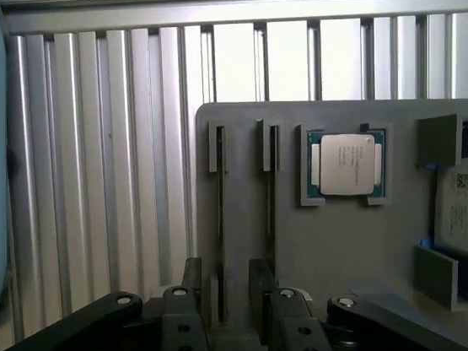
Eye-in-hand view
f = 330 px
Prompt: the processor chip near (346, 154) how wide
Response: From the image, the width of the processor chip near (346, 154) is estimated at 4 cm.

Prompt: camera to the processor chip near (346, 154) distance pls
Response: In camera coordinates, the processor chip near (346, 154) has a depth of 23 cm.

